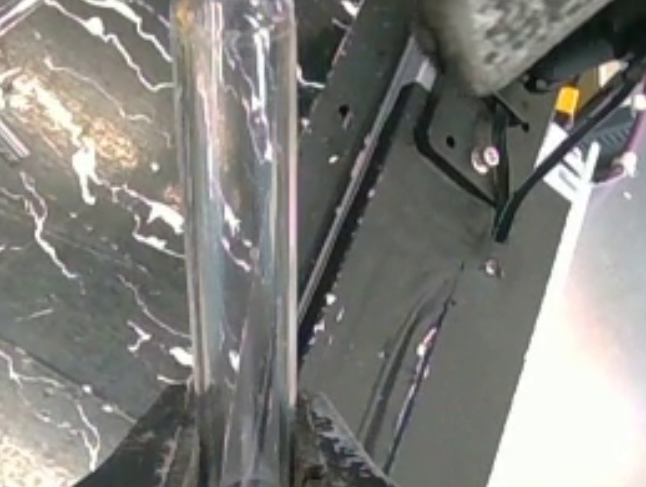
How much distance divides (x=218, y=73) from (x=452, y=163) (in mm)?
395

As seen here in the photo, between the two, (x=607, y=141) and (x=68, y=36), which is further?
(x=607, y=141)

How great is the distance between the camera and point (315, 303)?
431 mm

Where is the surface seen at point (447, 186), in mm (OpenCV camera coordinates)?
(60, -28, 484)

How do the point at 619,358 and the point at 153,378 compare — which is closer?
the point at 153,378

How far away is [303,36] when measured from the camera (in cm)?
44.8

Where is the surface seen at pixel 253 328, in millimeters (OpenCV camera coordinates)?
(-8, 9, 107)

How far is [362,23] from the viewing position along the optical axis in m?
0.476

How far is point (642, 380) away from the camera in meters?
0.549

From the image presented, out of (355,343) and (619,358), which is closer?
(355,343)

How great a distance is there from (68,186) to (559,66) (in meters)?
0.261

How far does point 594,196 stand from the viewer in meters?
0.551

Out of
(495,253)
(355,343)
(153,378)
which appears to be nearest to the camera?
(153,378)

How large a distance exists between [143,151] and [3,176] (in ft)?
0.195

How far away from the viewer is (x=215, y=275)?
104 mm

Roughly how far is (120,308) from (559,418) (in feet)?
0.814

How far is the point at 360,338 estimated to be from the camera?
0.436 meters

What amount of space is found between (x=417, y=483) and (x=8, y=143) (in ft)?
0.758

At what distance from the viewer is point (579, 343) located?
52.3cm

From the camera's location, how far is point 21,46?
14.32 inches

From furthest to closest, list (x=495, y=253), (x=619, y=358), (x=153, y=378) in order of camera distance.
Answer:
1. (x=619, y=358)
2. (x=495, y=253)
3. (x=153, y=378)

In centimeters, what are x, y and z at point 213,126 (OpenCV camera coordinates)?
(-1.1, -1.1, 9.5)

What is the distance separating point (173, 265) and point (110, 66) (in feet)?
0.273
